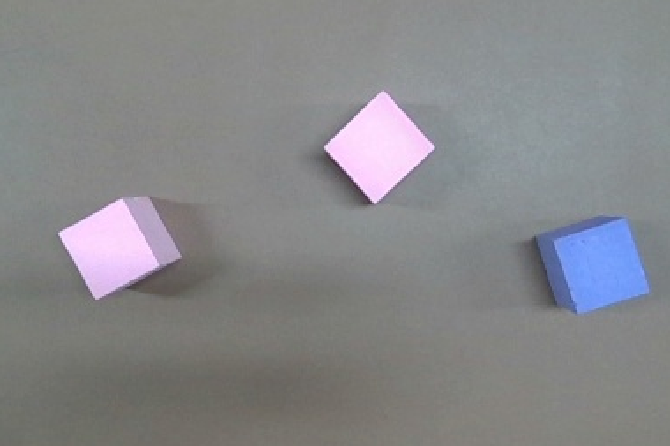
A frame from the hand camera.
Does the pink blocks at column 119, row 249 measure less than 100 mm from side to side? Yes.
